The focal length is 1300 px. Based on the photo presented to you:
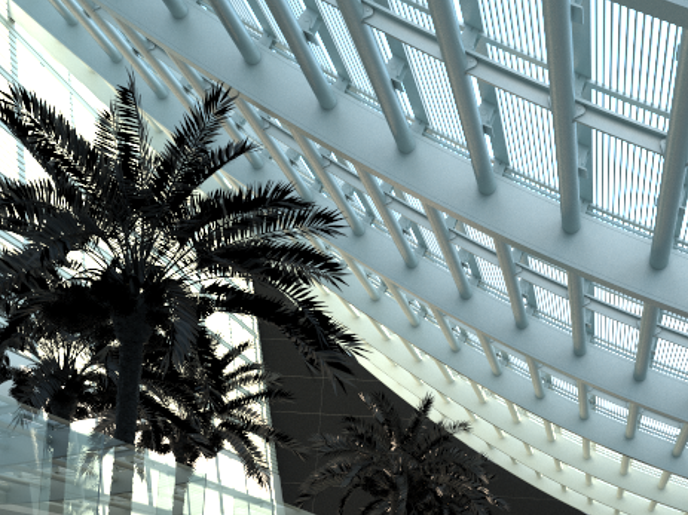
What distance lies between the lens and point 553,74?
9889 millimetres

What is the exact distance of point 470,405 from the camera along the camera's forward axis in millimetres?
31565

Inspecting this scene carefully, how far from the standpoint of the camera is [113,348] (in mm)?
20339

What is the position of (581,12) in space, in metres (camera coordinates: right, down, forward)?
(1.59, -1.58, 9.20)

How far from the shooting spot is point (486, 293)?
777 inches

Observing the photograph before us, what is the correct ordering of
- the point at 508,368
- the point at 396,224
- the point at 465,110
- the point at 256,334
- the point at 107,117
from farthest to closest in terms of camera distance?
the point at 256,334 → the point at 508,368 → the point at 396,224 → the point at 107,117 → the point at 465,110

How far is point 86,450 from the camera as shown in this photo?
10.5 m

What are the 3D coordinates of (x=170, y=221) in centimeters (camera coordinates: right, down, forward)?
(-199, -37, 1560)

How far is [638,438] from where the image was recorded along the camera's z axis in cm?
2464

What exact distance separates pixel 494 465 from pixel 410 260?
25247mm

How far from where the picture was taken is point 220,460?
38.0 m

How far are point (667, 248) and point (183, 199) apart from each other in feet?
17.1

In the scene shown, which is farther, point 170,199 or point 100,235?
point 170,199

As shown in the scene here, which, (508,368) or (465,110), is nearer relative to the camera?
(465,110)

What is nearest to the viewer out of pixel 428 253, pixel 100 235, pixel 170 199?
pixel 100 235

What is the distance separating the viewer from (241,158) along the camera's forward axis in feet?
69.1

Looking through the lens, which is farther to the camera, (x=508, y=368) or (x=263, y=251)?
(x=508, y=368)

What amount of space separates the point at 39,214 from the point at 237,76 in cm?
253

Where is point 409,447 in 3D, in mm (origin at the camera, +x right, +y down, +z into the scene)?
(1642, 4736, 32996)

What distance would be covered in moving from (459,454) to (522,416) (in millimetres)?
2188

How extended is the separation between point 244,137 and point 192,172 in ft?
19.1

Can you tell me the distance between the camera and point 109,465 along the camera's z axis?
36.0 feet

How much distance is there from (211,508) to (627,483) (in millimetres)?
18689
